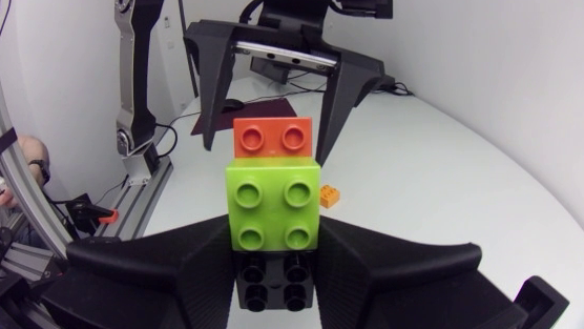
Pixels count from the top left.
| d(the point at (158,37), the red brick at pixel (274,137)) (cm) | 302.5 |
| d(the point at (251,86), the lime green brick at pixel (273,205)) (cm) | 124.5 |
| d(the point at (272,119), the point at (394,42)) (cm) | 113.3 |
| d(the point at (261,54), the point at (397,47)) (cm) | 103.9 |
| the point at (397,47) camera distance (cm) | 94.1 |
